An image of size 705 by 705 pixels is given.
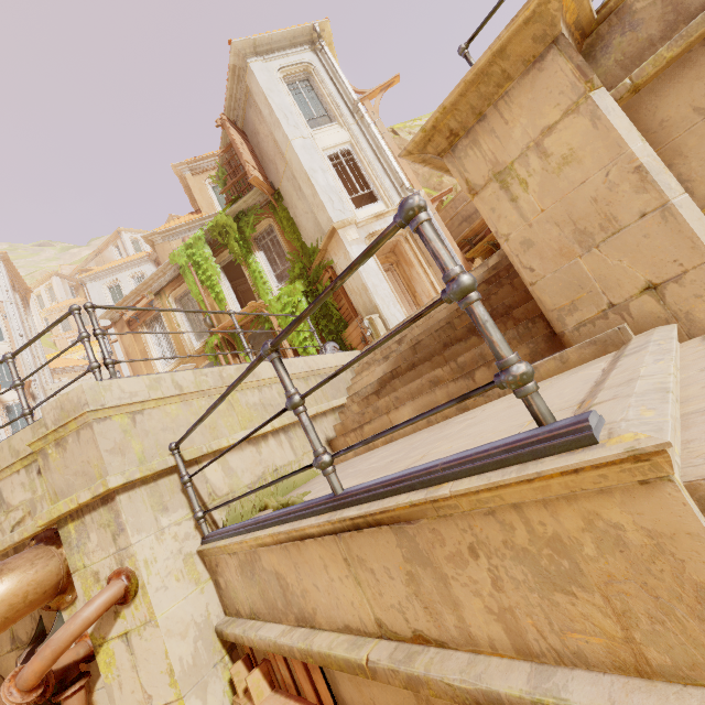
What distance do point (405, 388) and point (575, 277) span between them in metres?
2.47

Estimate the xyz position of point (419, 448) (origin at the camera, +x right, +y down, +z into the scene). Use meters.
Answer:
(0.52, 0.76, 2.77)

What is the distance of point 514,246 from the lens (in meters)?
3.12

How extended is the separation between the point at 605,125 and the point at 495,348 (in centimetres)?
250

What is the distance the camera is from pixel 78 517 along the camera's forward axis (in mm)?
3152

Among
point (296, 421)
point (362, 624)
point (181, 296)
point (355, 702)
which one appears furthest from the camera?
point (181, 296)

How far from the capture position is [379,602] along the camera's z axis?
5.79ft

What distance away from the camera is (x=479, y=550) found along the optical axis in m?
1.32

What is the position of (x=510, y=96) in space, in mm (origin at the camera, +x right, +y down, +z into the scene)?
(1315, -2130, 2932)

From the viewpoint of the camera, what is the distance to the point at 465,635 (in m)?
1.44

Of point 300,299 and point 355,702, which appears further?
point 300,299

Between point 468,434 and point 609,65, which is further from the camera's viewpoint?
point 609,65

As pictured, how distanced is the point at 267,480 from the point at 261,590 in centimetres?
179

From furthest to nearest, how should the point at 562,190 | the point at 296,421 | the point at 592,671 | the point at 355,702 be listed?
the point at 296,421 > the point at 562,190 > the point at 355,702 > the point at 592,671

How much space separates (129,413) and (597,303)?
435 centimetres

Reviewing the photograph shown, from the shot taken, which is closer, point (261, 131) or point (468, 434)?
point (468, 434)

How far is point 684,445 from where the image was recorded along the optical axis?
3.60 feet

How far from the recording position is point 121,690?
290cm

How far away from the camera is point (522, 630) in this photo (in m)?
1.26

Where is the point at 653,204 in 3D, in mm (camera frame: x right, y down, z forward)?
(2112, -1038, 2471)

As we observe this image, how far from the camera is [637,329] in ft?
8.72

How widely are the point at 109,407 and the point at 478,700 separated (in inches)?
140

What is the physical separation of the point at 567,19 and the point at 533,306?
2357 millimetres
